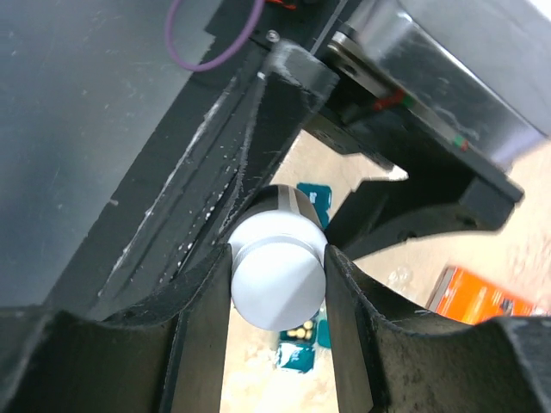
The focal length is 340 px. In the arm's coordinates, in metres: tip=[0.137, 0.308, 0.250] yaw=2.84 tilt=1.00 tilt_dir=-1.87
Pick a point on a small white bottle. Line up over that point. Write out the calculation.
Small white bottle: at (278, 241)
Going straight down, the gripper lands at: (279, 252)
Offset right in the image ~ 0.000 m
Offset up in the image ~ 0.004 m
Image right, in the arm's axes = (cos(yaw), sin(yaw)) = (cos(2.84), sin(2.84)) = (-0.955, 0.297)
Image up, in the arm's axes = (-sin(yaw), cos(yaw)) = (-0.297, -0.955)
Move = offset right * image right + offset up * image up = 0.000 * (-0.955, 0.297) + 0.004 * (-0.297, -0.955) = (-0.001, -0.004) m
Target = tip + move = (0.137, 0.308) + (-0.001, -0.004) = (0.136, 0.304) m
Distance to move = sqrt((-0.001)**2 + (-0.004)**2) = 0.004 m
Lined up already (within 0.02 m)? 0.004 < 0.02, so yes
